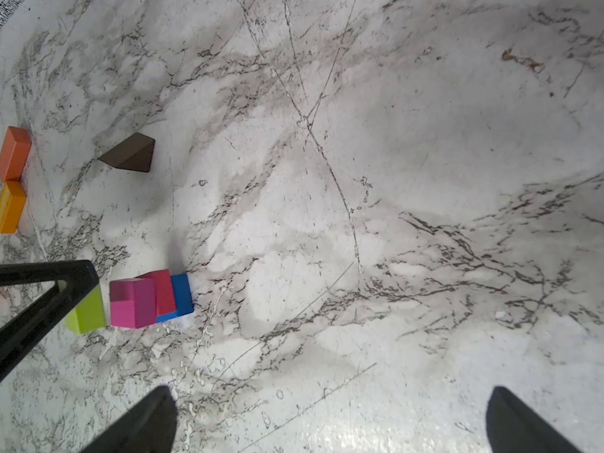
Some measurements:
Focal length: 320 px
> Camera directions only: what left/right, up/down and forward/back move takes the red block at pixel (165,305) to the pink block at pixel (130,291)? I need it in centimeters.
Left: 1.3 cm; up: 1.3 cm; back: 1.9 cm.
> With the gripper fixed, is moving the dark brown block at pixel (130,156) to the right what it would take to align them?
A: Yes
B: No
A
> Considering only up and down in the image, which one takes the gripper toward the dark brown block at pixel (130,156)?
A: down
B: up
B
